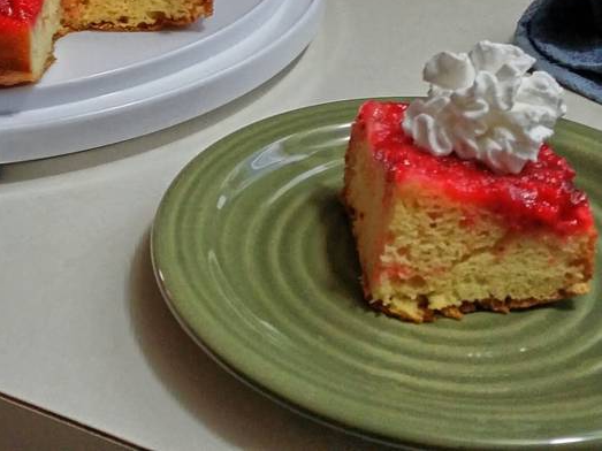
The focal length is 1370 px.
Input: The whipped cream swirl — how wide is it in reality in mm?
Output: 48 millimetres.
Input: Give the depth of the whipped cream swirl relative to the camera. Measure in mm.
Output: 412 millimetres.
